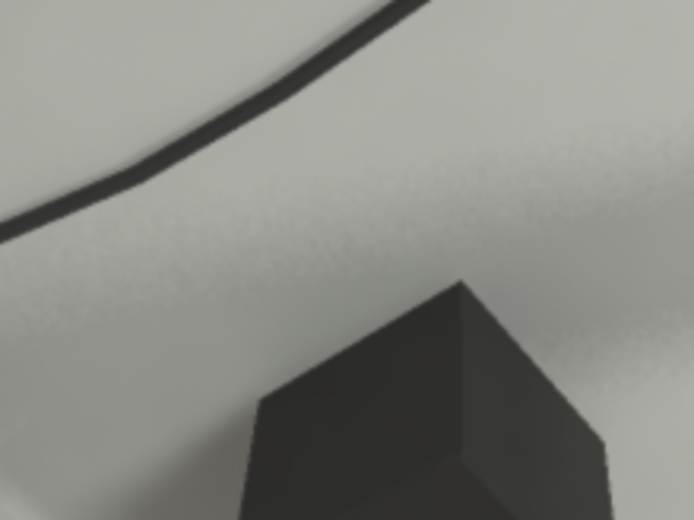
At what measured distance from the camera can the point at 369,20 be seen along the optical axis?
0.933ft

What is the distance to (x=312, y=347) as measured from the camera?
33.3 cm

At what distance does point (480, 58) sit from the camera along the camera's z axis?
0.29m

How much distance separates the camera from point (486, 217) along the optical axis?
0.31 meters

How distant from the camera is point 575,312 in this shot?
12.74 inches

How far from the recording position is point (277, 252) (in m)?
0.32

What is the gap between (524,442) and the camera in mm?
302
